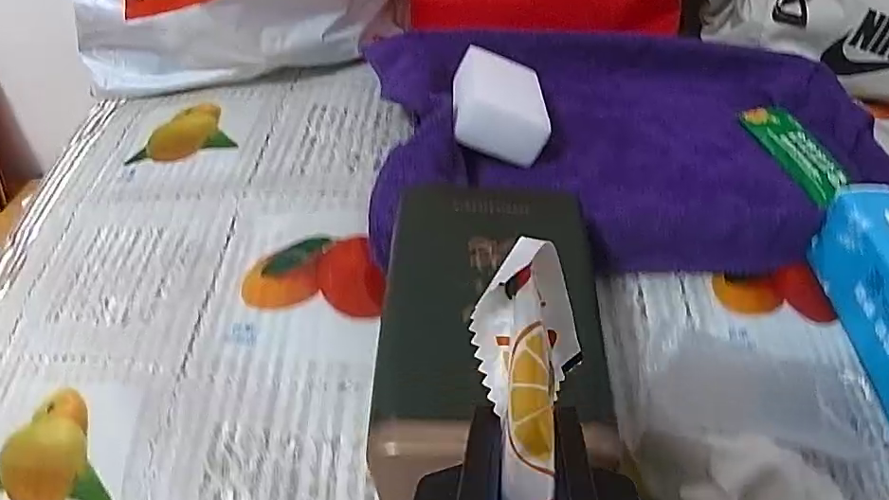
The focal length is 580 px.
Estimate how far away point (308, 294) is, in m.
0.272
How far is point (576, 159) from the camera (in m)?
0.355
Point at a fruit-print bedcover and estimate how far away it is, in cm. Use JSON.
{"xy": [153, 330], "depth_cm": 24.6}
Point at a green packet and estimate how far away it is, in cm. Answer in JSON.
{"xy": [802, 154], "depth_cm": 38.1}
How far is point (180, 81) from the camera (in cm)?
37.1
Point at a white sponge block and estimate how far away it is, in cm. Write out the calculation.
Pixel: (503, 107)
Edges: (452, 90), (551, 126)
Apparent size = sqrt((551 - 452)**2 + (126 - 90)**2) = 105 px
Real size ~ 6.2 cm
Depth = focal length * real size / apparent size = 580 * 6.2 / 105 = 34.2 cm
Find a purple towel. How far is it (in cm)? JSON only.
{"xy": [655, 159], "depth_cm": 36.7}
